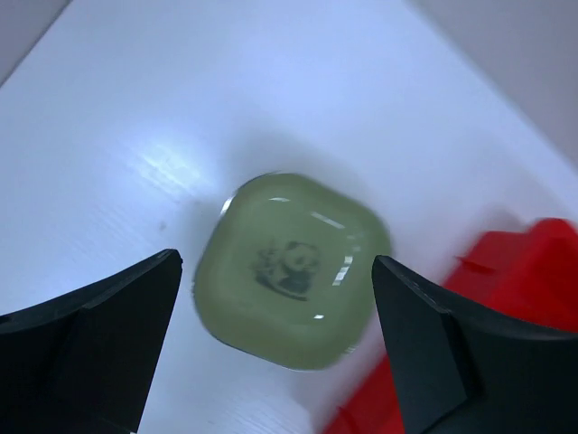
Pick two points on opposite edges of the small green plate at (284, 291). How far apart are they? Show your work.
Physical size ≈ 14.6 cm
Edge pixels: (254, 354), (330, 190)
Apparent size = sqrt((330 - 254)^2 + (354 - 190)^2) = 181 px
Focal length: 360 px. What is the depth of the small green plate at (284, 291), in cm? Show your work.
Distance = focal length * physical size / apparent size = 360 * 14.6 / 181 = 29.0 cm
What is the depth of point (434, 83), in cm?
32.1
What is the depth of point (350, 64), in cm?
30.7
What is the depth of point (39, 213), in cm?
27.7
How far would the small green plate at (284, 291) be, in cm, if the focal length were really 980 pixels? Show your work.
Distance = focal length * physical size / apparent size = 980 * 14.6 / 181 = 79.0 cm
